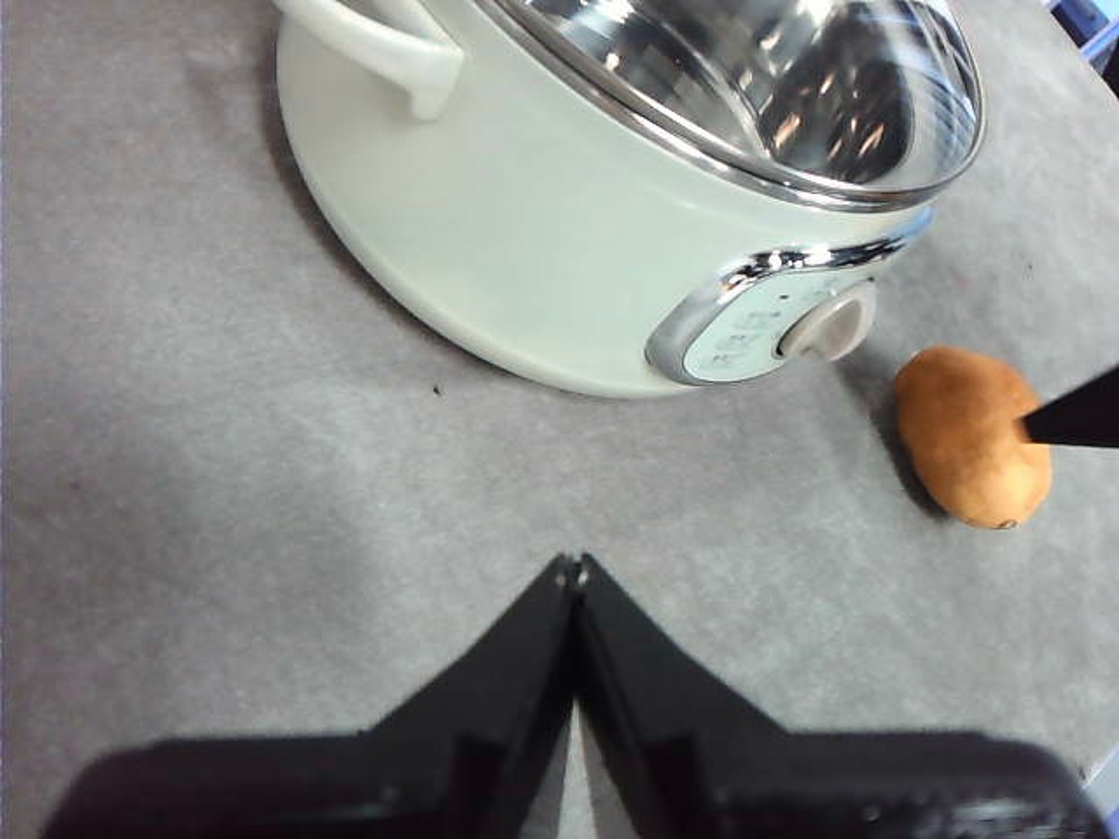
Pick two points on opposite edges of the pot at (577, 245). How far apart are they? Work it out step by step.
Actual size ≈ 20.9 cm
Edge pixels: (315, 199), (934, 199)
Size in the image = 934 − 315 = 619 px
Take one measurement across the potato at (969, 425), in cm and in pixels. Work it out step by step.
Actual size ≈ 9.2 cm
Edge pixels: (950, 347), (995, 528)
Size in the image = √((995 − 950)² + (528 − 347)²) = 187 px
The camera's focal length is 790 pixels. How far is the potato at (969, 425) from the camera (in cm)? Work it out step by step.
Depth = focal length × actual size / size in the image = 790 × 9.2 / 187 = 38.9 cm
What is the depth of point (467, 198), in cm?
23.6
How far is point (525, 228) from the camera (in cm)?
23.5
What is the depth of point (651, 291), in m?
0.243
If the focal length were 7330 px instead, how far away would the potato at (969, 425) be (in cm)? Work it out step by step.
Depth = focal length × actual size / size in the image = 7330 × 9.2 / 187 = 360.6 cm
